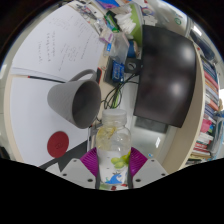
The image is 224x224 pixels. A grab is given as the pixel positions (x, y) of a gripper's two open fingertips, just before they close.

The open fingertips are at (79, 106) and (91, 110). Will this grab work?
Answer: Yes

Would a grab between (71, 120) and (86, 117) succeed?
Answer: No

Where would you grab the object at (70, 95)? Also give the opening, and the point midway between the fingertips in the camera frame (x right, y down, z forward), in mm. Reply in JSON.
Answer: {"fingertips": [[57, 121], [80, 73]], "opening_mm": 90, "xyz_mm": [-71, -25, 126]}

